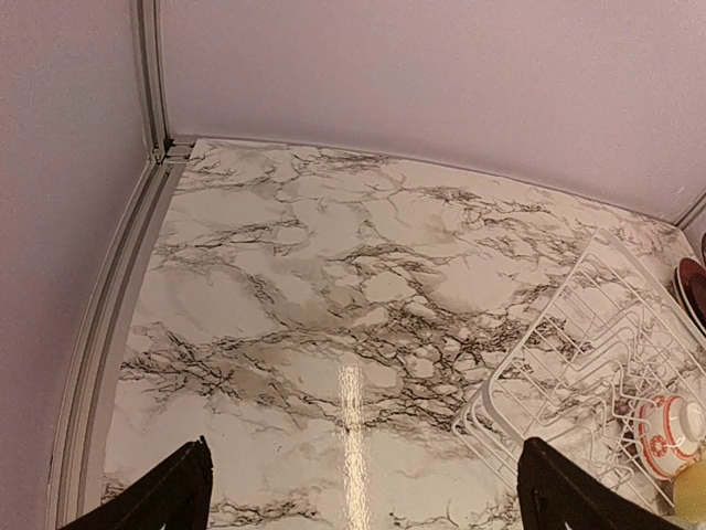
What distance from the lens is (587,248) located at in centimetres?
54.1

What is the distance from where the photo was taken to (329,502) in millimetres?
265

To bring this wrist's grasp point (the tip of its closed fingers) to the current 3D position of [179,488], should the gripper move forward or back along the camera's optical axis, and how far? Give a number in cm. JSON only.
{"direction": "back", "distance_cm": 1.9}

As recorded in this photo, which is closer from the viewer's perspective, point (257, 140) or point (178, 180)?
point (178, 180)

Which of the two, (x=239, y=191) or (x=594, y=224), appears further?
(x=594, y=224)

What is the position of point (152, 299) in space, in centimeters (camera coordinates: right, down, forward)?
(-21.0, 2.8, 33.7)

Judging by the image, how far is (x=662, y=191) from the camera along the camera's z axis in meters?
0.647

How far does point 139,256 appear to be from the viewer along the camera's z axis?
1.243 feet

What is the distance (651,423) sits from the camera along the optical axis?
30.8cm

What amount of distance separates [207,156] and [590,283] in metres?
0.594

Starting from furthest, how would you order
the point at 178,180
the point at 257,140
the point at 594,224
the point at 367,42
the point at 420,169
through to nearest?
1. the point at 594,224
2. the point at 420,169
3. the point at 257,140
4. the point at 178,180
5. the point at 367,42

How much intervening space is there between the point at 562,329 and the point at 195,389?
42.6cm

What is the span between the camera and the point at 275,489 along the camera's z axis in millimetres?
263

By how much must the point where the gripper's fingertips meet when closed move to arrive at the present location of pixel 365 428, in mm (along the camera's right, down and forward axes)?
(4, 86, 218)

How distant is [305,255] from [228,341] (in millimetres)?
131

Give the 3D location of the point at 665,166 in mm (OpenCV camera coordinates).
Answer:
(655, -227, 589)

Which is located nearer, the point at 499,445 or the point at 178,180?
the point at 499,445

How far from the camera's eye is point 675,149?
0.552 metres

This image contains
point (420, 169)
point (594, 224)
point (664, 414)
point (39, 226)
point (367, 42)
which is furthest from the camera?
point (594, 224)

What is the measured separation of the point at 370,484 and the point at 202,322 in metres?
0.214

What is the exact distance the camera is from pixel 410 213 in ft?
1.602

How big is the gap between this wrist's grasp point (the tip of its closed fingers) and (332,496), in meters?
0.221

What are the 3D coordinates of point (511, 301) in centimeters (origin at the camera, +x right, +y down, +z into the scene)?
(18.8, 3.7, 43.5)

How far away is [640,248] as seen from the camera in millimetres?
595

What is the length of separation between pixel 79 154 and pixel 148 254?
140 millimetres

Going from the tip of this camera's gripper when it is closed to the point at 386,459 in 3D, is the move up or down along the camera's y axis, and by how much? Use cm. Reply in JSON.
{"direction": "down", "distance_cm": 11.0}

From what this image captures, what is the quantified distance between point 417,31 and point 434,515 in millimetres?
545
